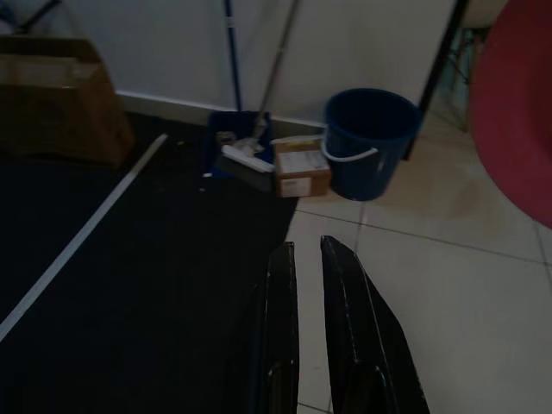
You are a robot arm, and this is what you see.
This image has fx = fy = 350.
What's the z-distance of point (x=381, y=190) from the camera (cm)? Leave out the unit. 116.9
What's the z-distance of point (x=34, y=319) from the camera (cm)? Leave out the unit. 91.8
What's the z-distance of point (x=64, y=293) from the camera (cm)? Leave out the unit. 96.2
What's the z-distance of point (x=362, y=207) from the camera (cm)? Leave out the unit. 116.1
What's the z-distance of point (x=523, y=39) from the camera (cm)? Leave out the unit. 27.5
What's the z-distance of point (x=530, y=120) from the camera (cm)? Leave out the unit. 27.6
